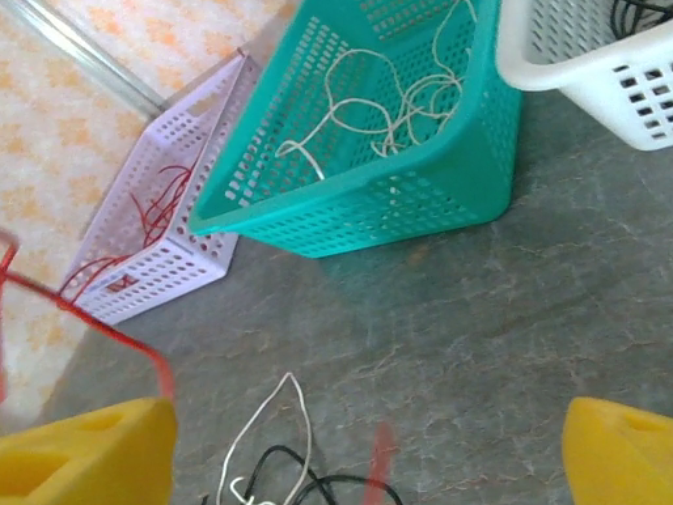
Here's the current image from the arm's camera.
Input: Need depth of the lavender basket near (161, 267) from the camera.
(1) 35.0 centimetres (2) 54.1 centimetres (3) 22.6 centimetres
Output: (2) 54.1 centimetres
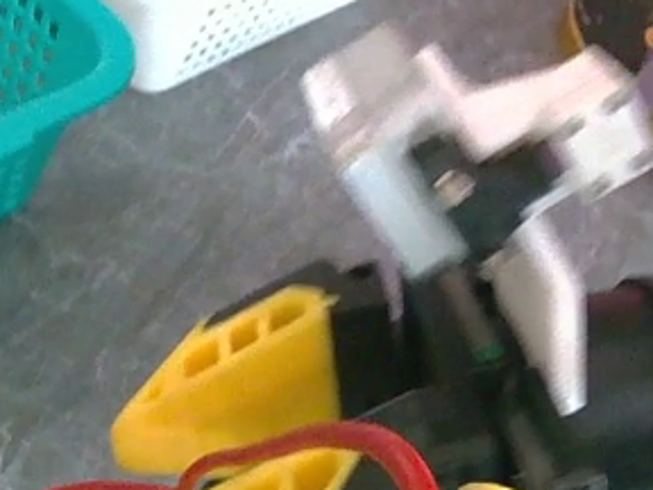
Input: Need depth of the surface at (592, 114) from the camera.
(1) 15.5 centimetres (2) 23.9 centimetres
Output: (1) 15.5 centimetres
